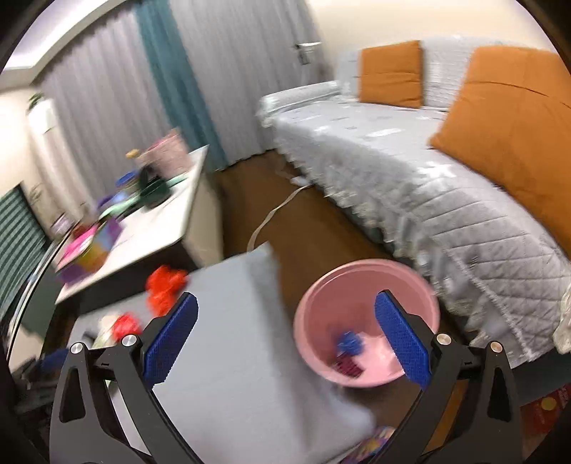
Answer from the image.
the spot at column 338, row 331 or the spot at column 411, row 308 nearer camera: The spot at column 411, row 308
closer one (the spot at column 159, row 230, the spot at column 458, row 304): The spot at column 458, row 304
foreground pick, the blue scrap near column 350, row 343 vs the spot at column 175, row 368: The spot at column 175, row 368
